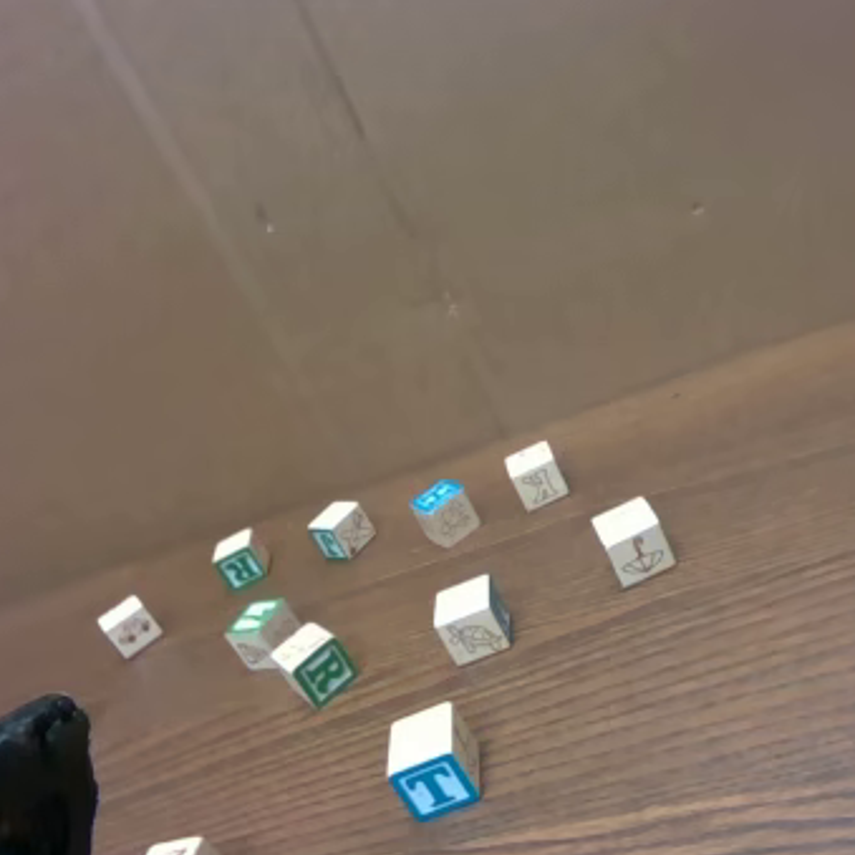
The real-world width of the pale cube at <470, 614> is close to 1.3 in.
Of the pale cube at <470, 614> and the green-sided cube at <240, 561>, the more remote from the camera is the green-sided cube.
